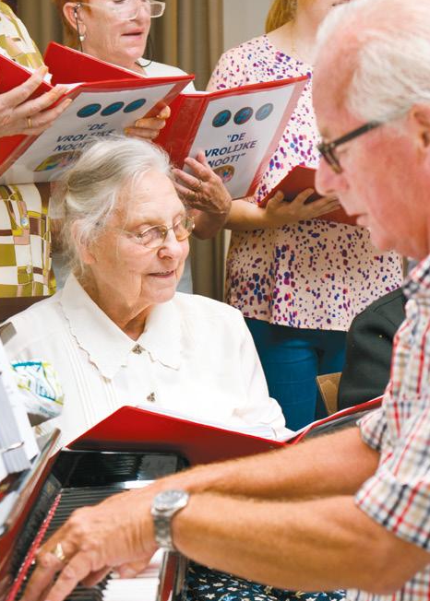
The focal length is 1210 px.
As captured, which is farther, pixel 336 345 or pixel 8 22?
pixel 336 345

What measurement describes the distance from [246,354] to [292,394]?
68 cm

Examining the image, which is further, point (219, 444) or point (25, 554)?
point (219, 444)

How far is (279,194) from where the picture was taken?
2931mm

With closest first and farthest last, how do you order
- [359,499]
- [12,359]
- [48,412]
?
[359,499]
[48,412]
[12,359]

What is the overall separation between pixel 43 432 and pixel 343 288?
4.61 feet

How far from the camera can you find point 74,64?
2376 mm

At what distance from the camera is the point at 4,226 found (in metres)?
2.42

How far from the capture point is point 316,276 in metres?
3.05

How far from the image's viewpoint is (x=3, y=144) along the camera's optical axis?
225 centimetres

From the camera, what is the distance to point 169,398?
2.23 m

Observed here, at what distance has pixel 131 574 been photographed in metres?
1.45

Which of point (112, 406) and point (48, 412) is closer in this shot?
point (48, 412)

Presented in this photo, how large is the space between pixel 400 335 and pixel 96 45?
5.96 feet

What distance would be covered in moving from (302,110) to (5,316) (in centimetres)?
109

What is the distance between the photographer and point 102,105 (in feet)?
7.34

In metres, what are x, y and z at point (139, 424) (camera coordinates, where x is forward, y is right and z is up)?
(1.80, -0.11, -0.18)

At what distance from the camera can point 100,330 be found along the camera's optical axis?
2.22 m

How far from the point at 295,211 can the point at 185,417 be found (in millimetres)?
1264

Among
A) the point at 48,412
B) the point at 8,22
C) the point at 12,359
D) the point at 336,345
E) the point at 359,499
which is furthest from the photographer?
the point at 336,345

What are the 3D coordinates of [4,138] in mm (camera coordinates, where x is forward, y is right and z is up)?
(2239, -387, 298)

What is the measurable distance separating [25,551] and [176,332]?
0.88 m

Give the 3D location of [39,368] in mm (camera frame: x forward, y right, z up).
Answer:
(1841, -265, -102)
